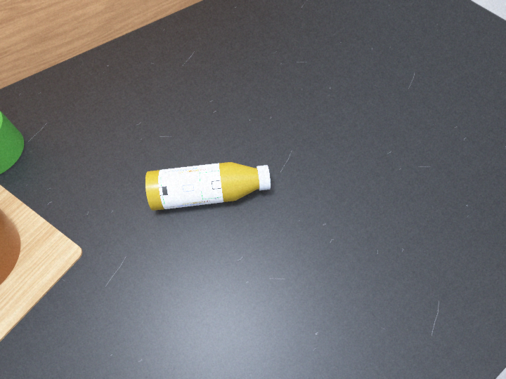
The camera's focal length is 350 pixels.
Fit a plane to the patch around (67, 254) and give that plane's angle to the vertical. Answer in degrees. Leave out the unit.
90
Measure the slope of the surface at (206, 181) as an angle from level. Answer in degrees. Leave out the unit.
22
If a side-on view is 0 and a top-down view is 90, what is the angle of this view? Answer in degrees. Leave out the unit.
61
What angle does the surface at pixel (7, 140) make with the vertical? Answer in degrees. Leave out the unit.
0
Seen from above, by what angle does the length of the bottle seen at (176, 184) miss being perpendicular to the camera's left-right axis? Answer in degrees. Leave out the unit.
83
